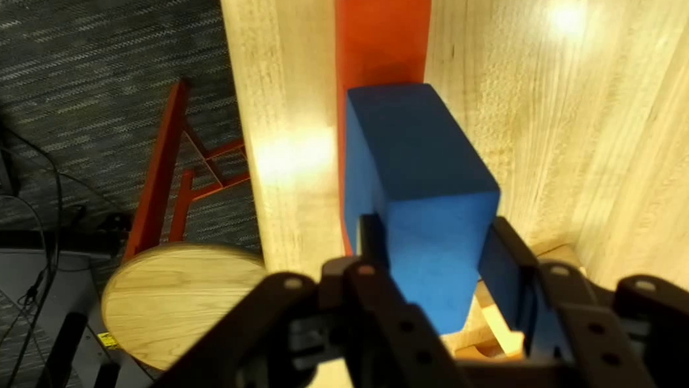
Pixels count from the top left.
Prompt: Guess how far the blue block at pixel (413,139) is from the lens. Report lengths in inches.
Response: 6.6 inches.

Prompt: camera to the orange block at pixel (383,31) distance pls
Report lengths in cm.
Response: 20.3 centimetres.

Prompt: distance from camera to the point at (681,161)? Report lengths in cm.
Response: 30.5 centimetres.

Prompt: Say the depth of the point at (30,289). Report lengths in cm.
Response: 130.6 centimetres.

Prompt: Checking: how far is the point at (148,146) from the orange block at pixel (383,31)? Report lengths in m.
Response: 1.303 metres.

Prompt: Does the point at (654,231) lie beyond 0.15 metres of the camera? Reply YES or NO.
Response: YES.

